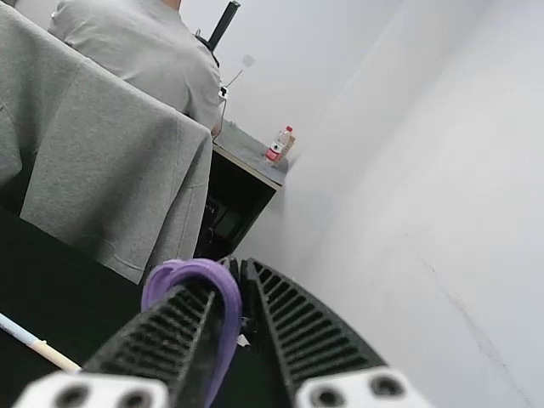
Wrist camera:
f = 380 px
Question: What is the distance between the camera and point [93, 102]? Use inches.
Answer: 27.0in, roughly.

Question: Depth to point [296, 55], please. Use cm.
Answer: Roughly 201.7cm from the viewpoint.

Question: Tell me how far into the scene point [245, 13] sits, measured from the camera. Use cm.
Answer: 194.0cm from the camera.

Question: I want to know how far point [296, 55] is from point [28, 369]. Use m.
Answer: They're about 1.897m apart.

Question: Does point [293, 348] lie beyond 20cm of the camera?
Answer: No

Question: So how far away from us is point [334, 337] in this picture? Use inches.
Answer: 3.6in.

